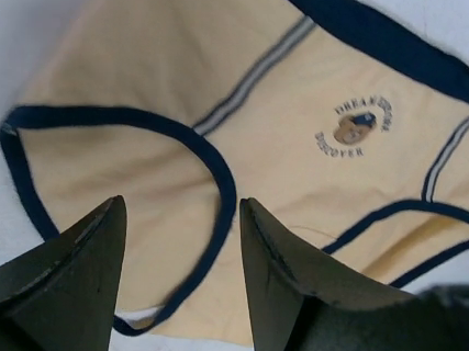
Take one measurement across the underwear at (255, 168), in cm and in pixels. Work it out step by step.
Physical size: about 20.6 cm
Endpoints: (147, 330), (366, 5)
Apparent size = sqrt((366 - 147)^2 + (330 - 5)^2) = 392 px
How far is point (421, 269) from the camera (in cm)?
30.2
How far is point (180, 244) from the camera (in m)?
0.228
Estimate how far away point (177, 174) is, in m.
0.200
